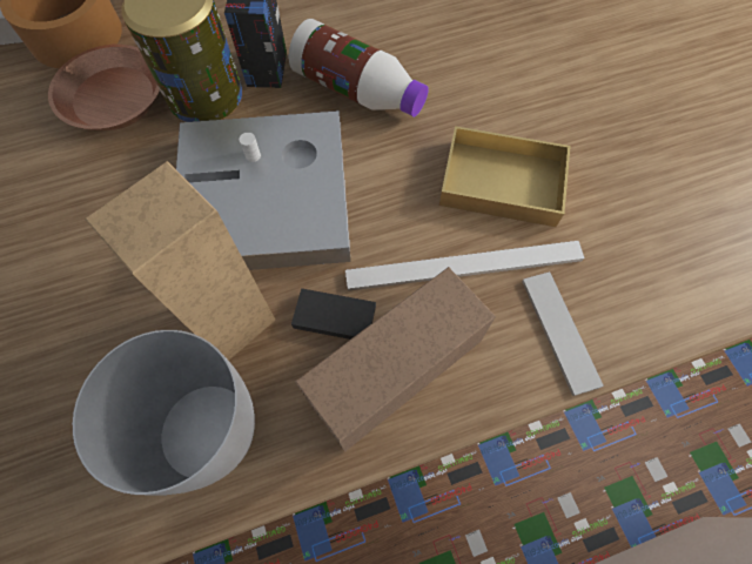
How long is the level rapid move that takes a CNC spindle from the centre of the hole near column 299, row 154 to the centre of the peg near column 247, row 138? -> 41 mm
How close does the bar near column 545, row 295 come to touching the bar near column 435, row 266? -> 8 mm
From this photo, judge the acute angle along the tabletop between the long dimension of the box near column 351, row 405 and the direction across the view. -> 38°
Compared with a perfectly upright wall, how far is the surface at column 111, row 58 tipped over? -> 37°
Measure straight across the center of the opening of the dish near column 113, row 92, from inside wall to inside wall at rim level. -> 100 mm
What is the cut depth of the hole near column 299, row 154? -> 10 mm
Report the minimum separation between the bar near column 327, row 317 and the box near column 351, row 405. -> 6 mm
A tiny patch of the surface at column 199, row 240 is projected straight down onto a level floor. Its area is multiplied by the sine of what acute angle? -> 0°
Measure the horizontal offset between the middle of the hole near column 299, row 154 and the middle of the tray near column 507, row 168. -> 185 mm
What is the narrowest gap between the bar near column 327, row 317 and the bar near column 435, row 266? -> 9 mm
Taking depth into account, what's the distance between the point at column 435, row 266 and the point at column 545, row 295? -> 94 mm
